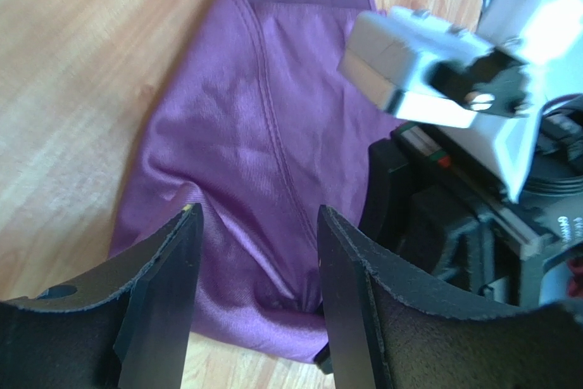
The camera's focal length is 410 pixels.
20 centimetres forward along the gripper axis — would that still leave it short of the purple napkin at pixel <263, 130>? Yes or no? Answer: no
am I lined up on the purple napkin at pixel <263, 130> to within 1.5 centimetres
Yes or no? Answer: no
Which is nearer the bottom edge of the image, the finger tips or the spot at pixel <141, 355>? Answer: the spot at pixel <141, 355>
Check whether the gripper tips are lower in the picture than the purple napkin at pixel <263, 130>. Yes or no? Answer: yes
